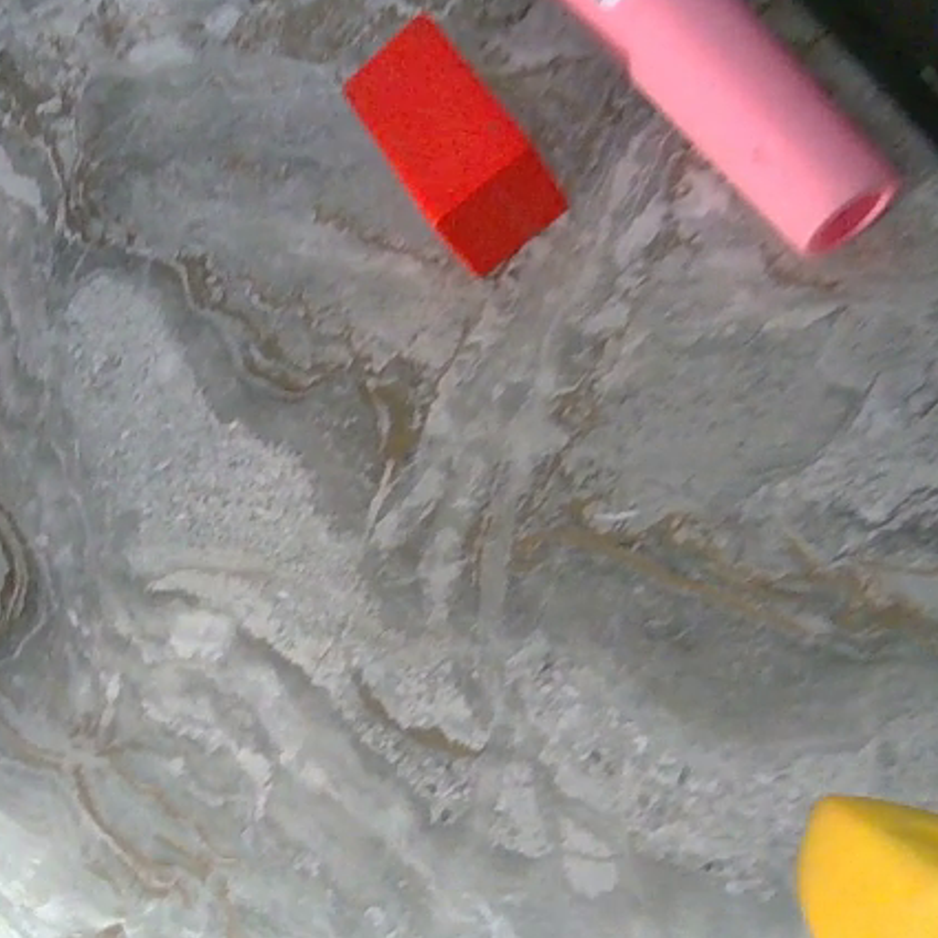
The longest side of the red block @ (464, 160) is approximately 2.5 inches.
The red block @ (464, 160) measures 1.2 inches across.
